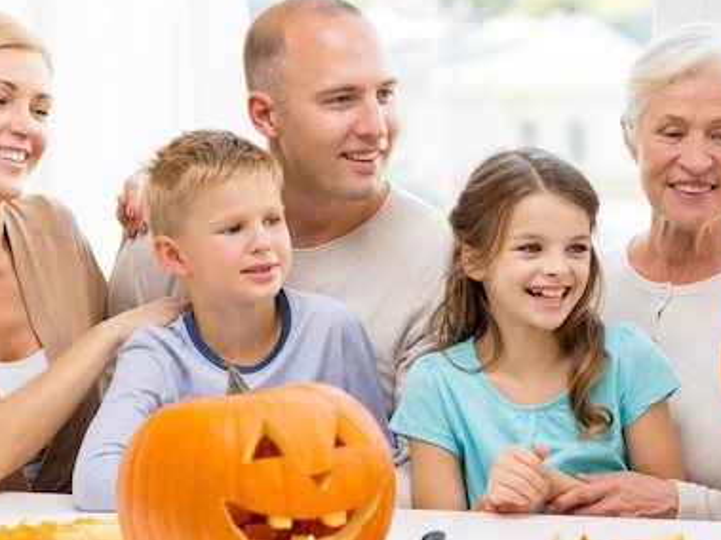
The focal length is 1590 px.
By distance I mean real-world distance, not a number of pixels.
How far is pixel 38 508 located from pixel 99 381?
1.31 ft

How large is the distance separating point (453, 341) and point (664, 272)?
1.29 feet

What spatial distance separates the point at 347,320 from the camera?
2.47 metres

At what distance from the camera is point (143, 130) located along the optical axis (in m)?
3.42

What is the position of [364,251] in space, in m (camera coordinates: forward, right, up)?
(2.70, 0.01, 0.03)

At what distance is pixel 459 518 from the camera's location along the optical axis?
2047 millimetres

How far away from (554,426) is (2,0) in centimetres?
180

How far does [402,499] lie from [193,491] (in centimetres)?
66

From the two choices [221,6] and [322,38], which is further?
[221,6]

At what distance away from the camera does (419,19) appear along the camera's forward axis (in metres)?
3.45

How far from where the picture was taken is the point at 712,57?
97.7 inches

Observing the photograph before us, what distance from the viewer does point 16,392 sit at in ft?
7.79

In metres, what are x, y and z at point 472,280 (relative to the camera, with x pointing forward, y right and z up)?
(2.47, 0.17, -0.02)

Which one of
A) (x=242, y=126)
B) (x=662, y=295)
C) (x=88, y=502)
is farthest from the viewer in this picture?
(x=242, y=126)

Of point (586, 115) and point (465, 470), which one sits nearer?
point (465, 470)

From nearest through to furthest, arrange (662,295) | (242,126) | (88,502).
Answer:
(88,502) < (662,295) < (242,126)

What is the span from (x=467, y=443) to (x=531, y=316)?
21cm

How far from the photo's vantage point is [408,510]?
211cm

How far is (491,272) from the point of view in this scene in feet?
7.76

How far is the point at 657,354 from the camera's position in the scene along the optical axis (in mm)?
2383

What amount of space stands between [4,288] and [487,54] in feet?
4.12

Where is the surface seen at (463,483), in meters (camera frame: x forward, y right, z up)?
(2.33, 0.15, -0.31)
